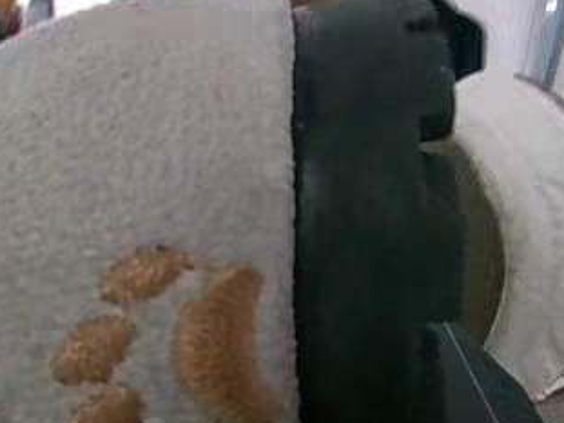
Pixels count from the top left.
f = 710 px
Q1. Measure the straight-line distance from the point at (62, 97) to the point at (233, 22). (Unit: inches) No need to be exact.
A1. Around 1in.

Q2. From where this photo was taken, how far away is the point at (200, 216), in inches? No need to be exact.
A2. It's about 3in away.

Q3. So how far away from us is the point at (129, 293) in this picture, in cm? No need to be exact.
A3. Estimated at 7cm.

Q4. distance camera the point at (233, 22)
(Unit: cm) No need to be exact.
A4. 9cm.

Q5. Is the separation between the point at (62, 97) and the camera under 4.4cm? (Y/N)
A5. N.

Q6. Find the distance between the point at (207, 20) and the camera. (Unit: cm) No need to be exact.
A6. Estimated at 9cm.

